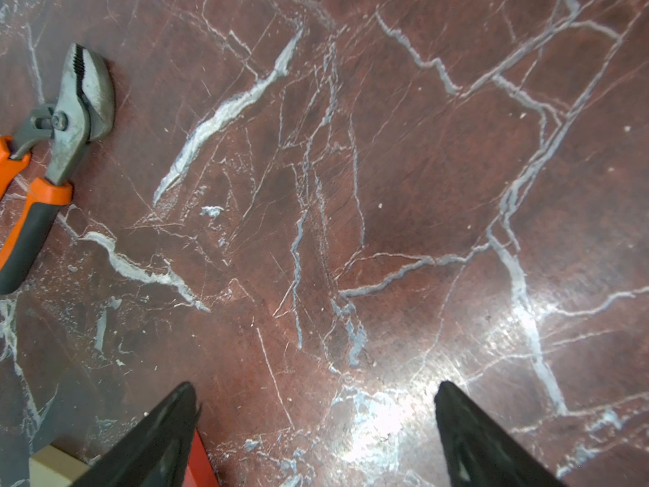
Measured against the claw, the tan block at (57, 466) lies left.
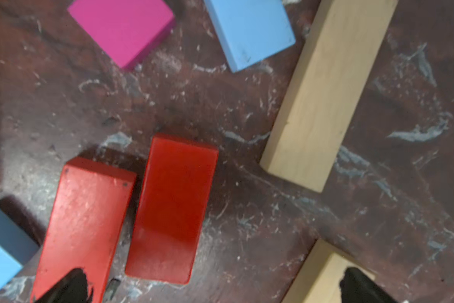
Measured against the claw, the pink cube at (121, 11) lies left.
